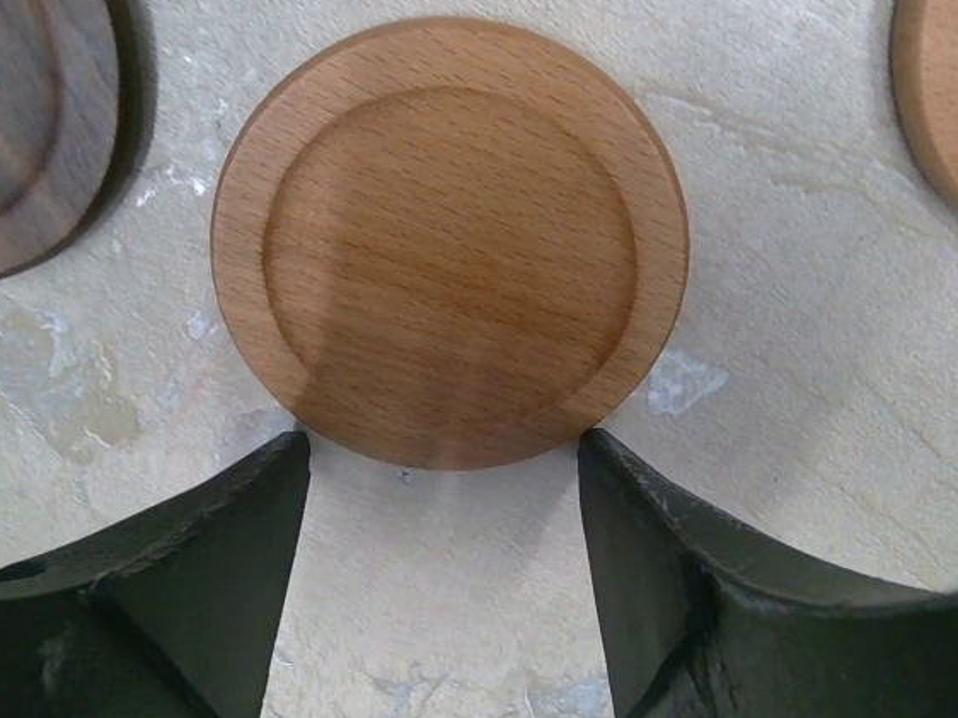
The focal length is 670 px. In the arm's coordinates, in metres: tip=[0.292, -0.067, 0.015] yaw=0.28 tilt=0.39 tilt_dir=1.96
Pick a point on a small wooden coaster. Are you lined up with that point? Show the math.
Small wooden coaster: at (449, 219)
Going straight down, the gripper lands at: (442, 446)
Error right in the image ≈ 0.002 m
Error up in the image ≈ 0.054 m
Image right, in the arm's axes = (cos(yaw), sin(yaw)) = (cos(0.28), sin(0.28)) = (0.961, 0.276)
Image up, in the arm's axes = (-sin(yaw), cos(yaw)) = (-0.276, 0.961)
Move = error right · image right + error up · image up = 0.002 · (0.961, 0.276) + 0.054 · (-0.276, 0.961) = (-0.013, 0.052) m
Goal = tip + move = (0.292, -0.067) + (-0.013, 0.052) = (0.279, -0.015) m
Length of the move = √((-0.013)² + 0.052²) = 0.054 m
Lined up (within 0.02 m)? 0.054 ≥ 0.02, so no
